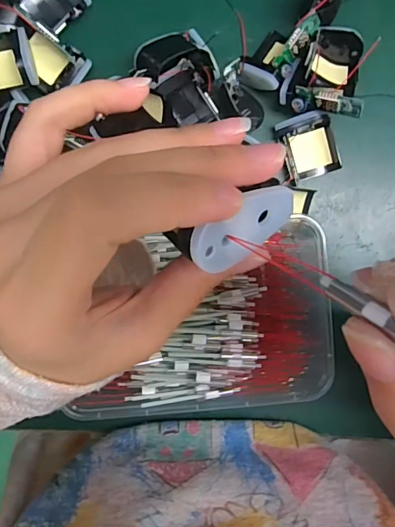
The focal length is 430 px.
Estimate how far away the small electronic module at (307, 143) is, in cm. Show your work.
Edges: (297, 114), (318, 177)
True size ≈ 4.4 cm
Size in pixels = √((318 - 297)² + (177 - 114)²) = 66 px
Depth = focal length × true size / size in pixels = 430 × 4.4 / 66 = 28.7 cm
